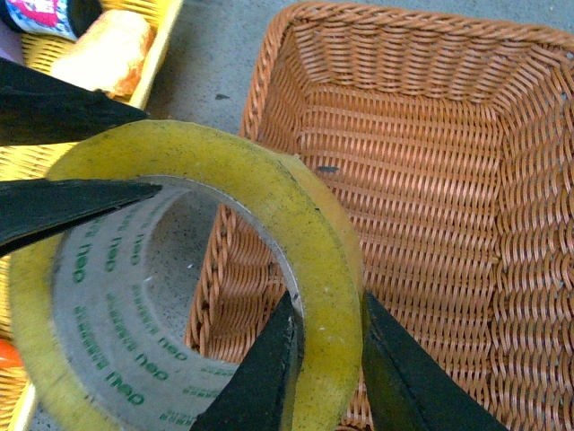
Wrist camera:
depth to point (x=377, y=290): 26.4 cm
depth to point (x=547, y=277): 23.3 cm
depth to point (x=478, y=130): 29.4 cm
